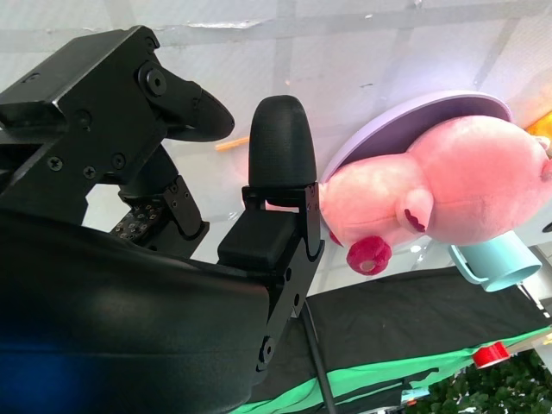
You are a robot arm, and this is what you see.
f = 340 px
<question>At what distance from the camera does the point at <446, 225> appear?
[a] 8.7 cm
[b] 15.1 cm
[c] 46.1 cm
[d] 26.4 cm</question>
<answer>[d] 26.4 cm</answer>
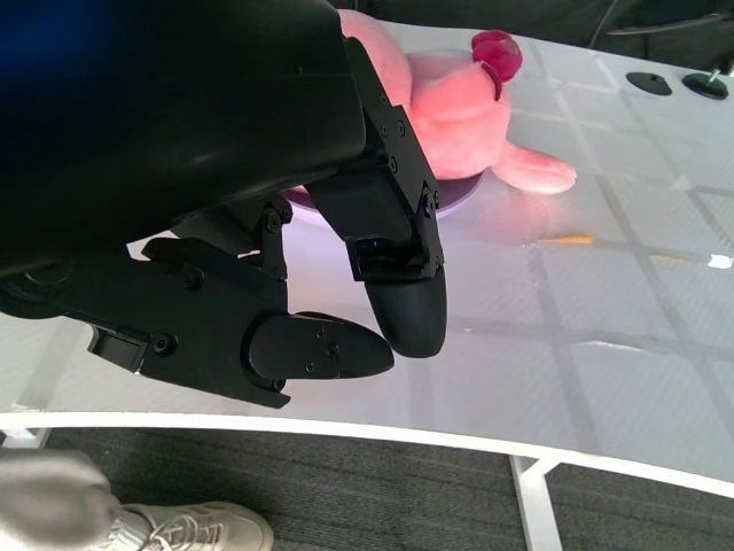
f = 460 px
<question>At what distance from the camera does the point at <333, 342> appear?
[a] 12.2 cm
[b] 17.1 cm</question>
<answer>[a] 12.2 cm</answer>
